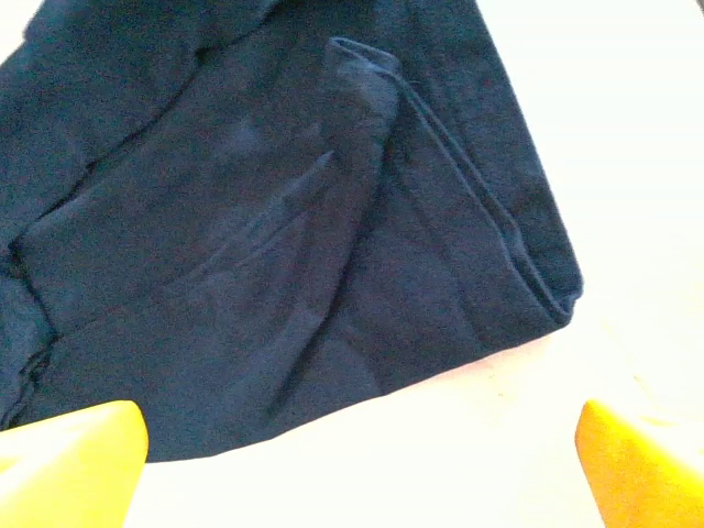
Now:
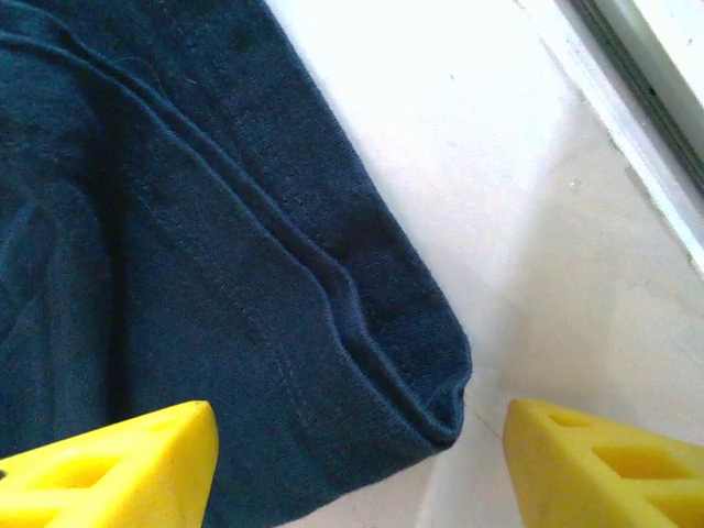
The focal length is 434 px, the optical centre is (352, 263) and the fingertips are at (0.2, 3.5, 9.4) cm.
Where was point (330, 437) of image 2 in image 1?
[488, 312]
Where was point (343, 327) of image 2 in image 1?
[511, 249]
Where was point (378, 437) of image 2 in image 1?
[522, 311]
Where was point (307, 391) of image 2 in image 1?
[478, 284]
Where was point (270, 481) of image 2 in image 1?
[439, 339]
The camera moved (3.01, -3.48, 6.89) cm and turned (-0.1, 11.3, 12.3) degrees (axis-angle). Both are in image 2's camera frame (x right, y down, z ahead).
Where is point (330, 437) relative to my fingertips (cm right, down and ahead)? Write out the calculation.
Same point in image 1: (488, 312)
Lens distortion: small
Without the rotation = (488, 312) rotated by (0.1, -11.3, -12.3) degrees = (406, 289)
Shift in y = 289 - 437 = -148 px
Pixels from centre = 289 - 263 = 26 px
Depth = (focal length * move down - pixels from centre * move ahead) / shift = (434 * (-3.48) - 26 * 6.89) / (-148) = (-1510.32 - 179.14) / (-148) = -1689.46 / (-148) = 11.4 cm
Right of the camera = (x - centre x) * depth / focal length = (330 - 352) * 11.4 / 434 = -0.6 cm
Down from the camera = (y - centre y) * depth / focal length = (437 - 263) * 11.4 / 434 = 4.6 cm
Offset = (right, down, depth) - fingertips = (-0.6, 4.6, 11.4) - (0.2, 3.5, 9.4) = (-0.8, 1.1, 2.0) cm
Between the fingers? no
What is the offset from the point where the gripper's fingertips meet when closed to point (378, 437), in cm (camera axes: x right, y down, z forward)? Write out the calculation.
Same point in image 1: (522, 311)
Lens distortion: small
Without the rotation = (522, 311) rotated by (0.1, -11.3, -12.3) degrees = (436, 281)
Shift in y = 281 - 437 = -156 px
Pixels from centre = 281 - 263 = 18 px
Depth = (focal length * move down - pixels from centre * move ahead) / shift = (434 * (-3.48) - 18 * 6.89) / (-156) = (-1510.32 - 124.02) / (-156) = -1634.34 / (-156) = 10.5 cm
Right of the camera = (x - centre x) * depth / focal length = (378 - 352) * 10.5 / 434 = 0.6 cm
Down from the camera = (y - centre y) * depth / focal length = (437 - 263) * 10.5 / 434 = 4.2 cm
Offset = (right, down, depth) - fingertips = (0.6, 4.2, 10.5) - (0.2, 3.5, 9.4) = (0.4, 0.7, 1.1) cm
Between the fingers? maybe
